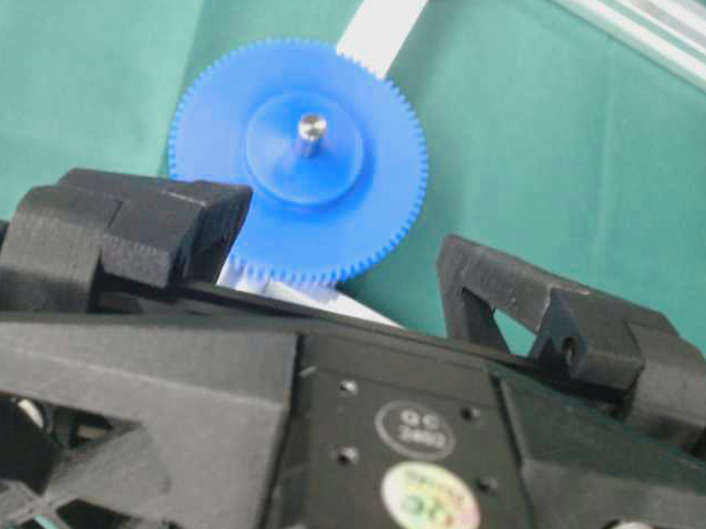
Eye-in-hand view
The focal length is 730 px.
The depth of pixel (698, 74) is 40.6 cm.
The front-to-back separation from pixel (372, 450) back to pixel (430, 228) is 30.0 cm.
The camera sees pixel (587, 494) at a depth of 8.8 cm.
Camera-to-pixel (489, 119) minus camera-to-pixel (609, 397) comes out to 26.7 cm.
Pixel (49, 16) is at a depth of 39.6 cm.
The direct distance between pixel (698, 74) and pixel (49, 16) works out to 35.8 cm.
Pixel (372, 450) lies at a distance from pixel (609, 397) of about 6.3 cm.
